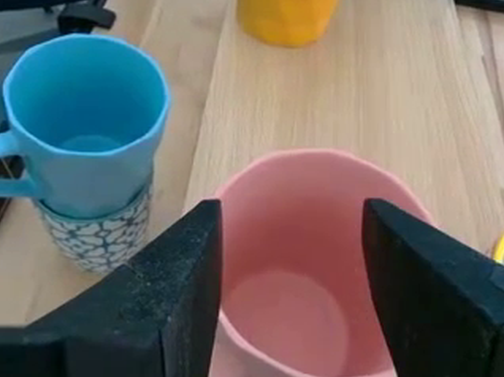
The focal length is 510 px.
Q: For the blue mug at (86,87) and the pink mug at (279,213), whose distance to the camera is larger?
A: The blue mug.
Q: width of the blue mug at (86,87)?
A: 8.1 cm.
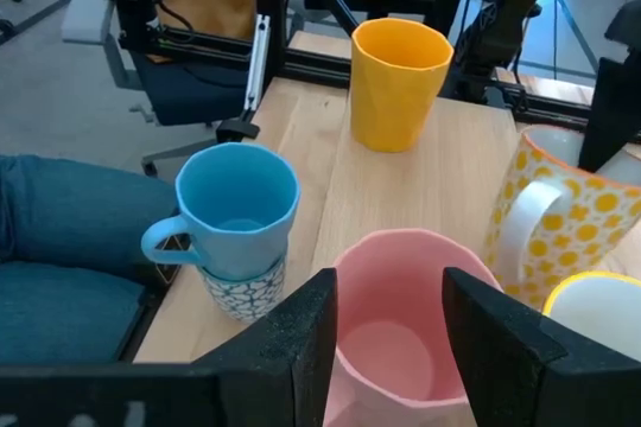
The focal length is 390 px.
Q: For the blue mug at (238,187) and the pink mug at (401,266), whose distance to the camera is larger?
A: The blue mug.
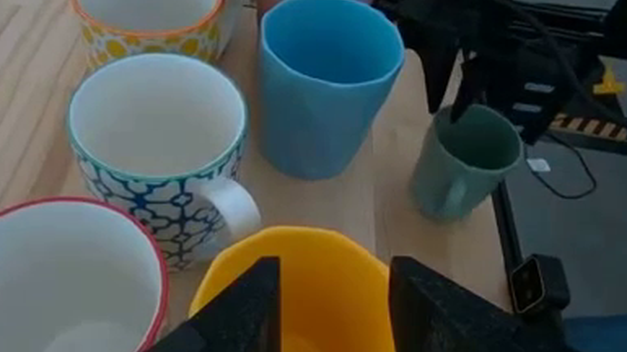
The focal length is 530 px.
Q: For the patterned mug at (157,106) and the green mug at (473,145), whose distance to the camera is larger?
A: The green mug.
